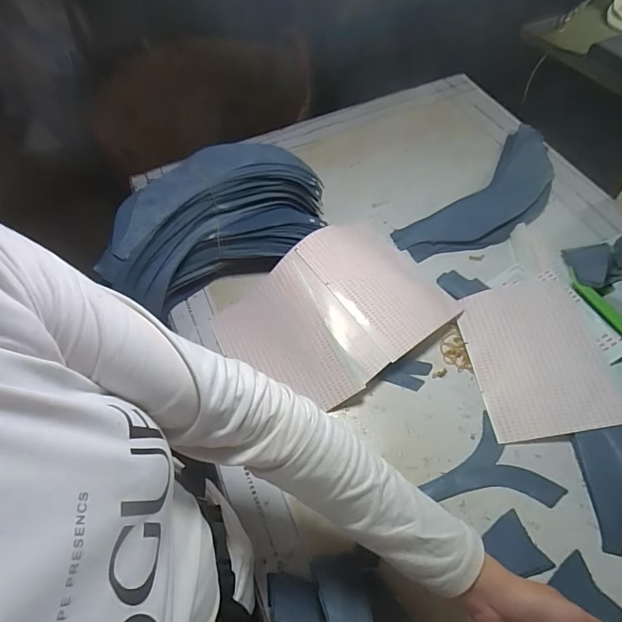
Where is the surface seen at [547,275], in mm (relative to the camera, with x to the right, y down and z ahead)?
(327, -48, 629)

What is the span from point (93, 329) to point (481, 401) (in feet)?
1.546

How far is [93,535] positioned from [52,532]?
2.1 cm

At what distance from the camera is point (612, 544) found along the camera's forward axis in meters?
0.462

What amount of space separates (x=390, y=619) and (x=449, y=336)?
1.122 ft

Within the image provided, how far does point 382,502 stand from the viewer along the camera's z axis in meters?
0.344

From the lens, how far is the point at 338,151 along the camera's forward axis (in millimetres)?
804

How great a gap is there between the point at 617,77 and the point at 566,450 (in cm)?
73.6

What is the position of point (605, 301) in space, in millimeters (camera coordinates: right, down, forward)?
(369, -11, 572)

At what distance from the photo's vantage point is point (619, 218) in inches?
28.28

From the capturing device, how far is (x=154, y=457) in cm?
23.8

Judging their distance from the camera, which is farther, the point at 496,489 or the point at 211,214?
the point at 211,214

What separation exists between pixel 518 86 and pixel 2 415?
1079 mm

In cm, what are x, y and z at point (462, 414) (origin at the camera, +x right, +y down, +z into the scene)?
(18.6, 13.0, 54.3)

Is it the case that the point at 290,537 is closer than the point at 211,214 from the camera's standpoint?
Yes

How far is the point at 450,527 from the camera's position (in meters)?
0.354

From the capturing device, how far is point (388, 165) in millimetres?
784

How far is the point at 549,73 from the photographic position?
0.907m

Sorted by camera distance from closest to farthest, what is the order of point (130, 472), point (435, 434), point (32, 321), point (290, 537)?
point (32, 321), point (130, 472), point (290, 537), point (435, 434)

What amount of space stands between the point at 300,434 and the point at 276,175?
38.0 cm

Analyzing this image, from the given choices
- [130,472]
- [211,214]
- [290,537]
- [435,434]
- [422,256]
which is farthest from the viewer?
[422,256]

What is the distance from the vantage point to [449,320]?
0.592m

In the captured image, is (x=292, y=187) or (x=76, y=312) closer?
(x=76, y=312)
